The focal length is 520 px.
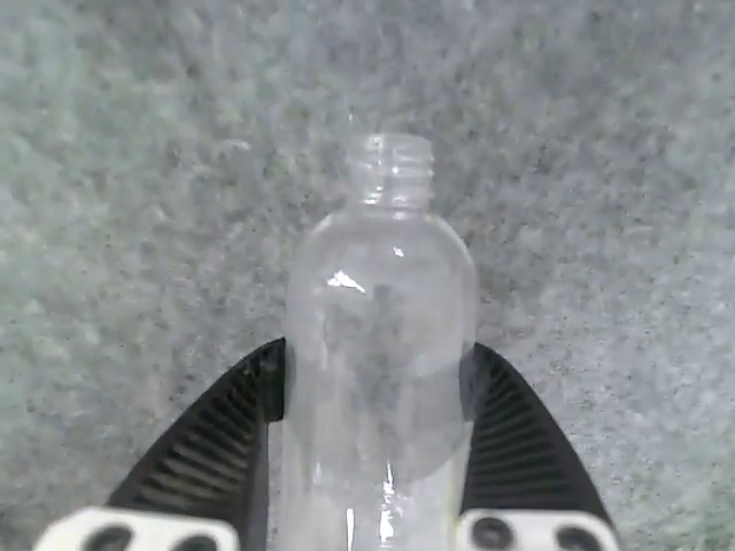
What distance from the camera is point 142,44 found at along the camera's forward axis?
0.423ft

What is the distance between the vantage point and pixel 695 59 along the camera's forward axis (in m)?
0.141

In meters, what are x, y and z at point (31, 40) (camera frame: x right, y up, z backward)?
(-0.085, 0.058, -0.126)

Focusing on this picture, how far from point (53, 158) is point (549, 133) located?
133 millimetres

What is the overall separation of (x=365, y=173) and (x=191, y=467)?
0.083 m

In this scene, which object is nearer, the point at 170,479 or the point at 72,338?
the point at 170,479

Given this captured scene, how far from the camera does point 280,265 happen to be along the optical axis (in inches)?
5.84

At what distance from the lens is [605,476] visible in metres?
0.186

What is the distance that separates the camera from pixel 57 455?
16.2 centimetres

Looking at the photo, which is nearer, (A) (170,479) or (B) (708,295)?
(A) (170,479)

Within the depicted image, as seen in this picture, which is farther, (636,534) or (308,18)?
(636,534)

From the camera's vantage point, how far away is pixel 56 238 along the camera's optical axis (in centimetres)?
14.2

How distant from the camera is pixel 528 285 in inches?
6.26

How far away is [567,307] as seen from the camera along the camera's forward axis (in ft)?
0.534

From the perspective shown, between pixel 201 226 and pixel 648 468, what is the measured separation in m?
0.174

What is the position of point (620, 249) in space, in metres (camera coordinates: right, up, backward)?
(0.074, 0.008, -0.158)

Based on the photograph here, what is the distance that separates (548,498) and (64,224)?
13.5 cm

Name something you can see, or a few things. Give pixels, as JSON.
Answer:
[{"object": "clear bottle", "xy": [379, 333]}]
